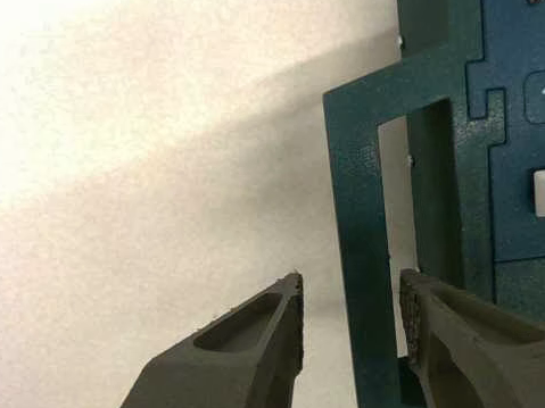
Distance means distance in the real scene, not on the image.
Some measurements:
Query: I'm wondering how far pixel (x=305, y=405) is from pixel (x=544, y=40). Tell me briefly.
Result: The estimated distance from pixel (x=305, y=405) to pixel (x=544, y=40) is 211mm.
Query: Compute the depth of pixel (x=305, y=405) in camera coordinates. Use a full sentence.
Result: Relative to the camera, pixel (x=305, y=405) sits at a depth of 263mm.
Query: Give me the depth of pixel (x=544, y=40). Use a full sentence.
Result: From the look of it, pixel (x=544, y=40) is 134mm from the camera.
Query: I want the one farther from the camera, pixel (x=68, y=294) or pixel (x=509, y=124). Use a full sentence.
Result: Of pixel (x=68, y=294) and pixel (x=509, y=124), the one with the larger depth is pixel (x=68, y=294).
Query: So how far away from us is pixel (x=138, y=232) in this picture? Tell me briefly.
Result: From the lens, pixel (x=138, y=232) is about 249mm away.
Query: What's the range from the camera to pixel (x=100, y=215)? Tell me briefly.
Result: Pixel (x=100, y=215) has a depth from the camera of 249mm.
